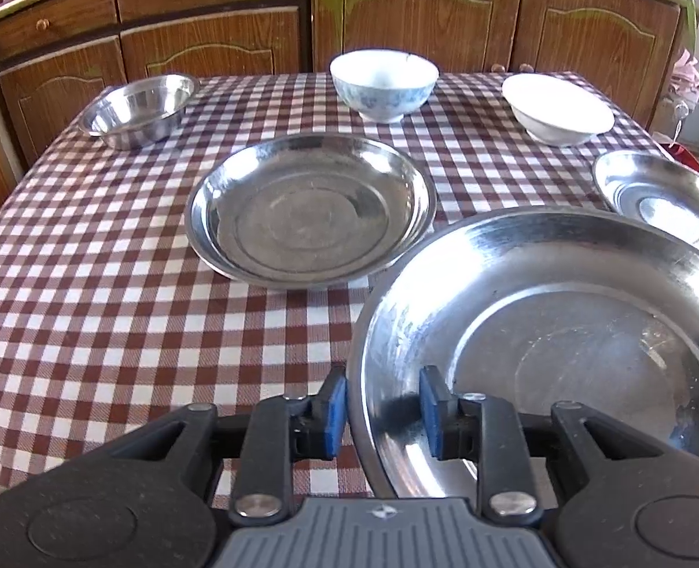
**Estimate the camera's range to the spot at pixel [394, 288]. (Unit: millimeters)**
I'd say 174mm.

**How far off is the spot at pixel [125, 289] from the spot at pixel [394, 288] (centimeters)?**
Approximately 25.8cm.

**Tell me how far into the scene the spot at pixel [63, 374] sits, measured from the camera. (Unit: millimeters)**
About 269mm from the camera.

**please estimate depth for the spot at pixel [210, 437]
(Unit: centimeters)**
Roughly 8.7cm.

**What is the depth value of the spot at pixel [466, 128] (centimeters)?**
It's roughly 50.5cm from the lens.

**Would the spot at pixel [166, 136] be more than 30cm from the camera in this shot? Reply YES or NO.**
YES

